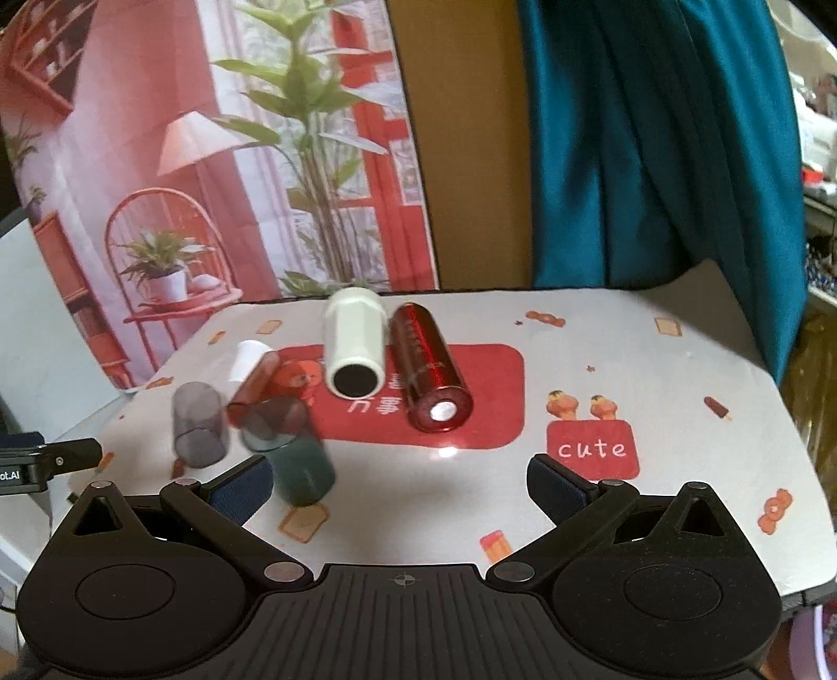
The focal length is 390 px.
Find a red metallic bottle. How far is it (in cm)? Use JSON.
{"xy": [440, 402], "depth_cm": 37.2}
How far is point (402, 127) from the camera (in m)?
0.657
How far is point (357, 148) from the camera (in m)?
0.685
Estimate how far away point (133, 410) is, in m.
0.519
